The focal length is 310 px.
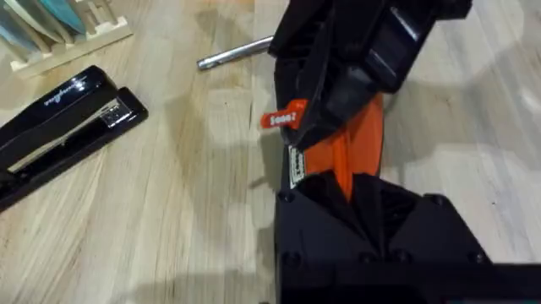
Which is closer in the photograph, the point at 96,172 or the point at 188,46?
the point at 96,172

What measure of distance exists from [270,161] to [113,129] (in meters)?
0.153

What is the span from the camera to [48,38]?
1.050 feet

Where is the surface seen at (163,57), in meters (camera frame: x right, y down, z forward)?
(-0.118, -0.110, 0.348)

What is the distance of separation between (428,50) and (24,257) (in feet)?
1.491

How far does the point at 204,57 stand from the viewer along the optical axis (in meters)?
0.336

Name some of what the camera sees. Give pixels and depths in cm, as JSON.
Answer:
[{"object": "silvery pen", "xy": [232, 55], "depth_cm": 34.1}]

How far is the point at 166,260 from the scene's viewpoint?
0.835 ft

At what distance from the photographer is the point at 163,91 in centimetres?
32.8

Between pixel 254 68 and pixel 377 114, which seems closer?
pixel 377 114

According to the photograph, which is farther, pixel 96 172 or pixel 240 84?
pixel 240 84

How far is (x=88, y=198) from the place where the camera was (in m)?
0.276

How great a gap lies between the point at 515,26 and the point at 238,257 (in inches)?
16.91

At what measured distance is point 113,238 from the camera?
26.1 centimetres

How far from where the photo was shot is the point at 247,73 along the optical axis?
0.340m

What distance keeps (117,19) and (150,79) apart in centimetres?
8.3

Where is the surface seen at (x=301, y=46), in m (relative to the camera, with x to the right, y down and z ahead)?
(0.021, -0.068, 0.192)

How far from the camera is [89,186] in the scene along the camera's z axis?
28.1 cm
